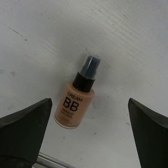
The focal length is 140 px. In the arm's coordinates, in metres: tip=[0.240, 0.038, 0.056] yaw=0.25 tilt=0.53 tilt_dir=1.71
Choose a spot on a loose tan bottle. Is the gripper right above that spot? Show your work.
Loose tan bottle: at (74, 103)
Spot straight below the gripper: (89, 97)
Error right in the picture: about -0.017 m
Error up in the picture: about -0.006 m
Picture right, in the arm's axes = (cos(yaw), sin(yaw)) = (cos(0.25), sin(0.25)) = (0.969, 0.247)
Picture up, in the arm's axes = (-sin(yaw), cos(yaw)) = (-0.247, 0.969)
Move = error right * picture right + error up * picture up = -0.017 * (0.969, 0.247) + (-0.006) * (-0.247, 0.969) = (-0.015, -0.010) m
Goal = tip + move = (0.240, 0.038) + (-0.015, -0.010) = (0.225, 0.028) m
Length of the move = sqrt((-0.015)^2 + (-0.010)^2) = 0.018 m
Lined up (within 0.02 m)? 0.018 < 0.02, so yes
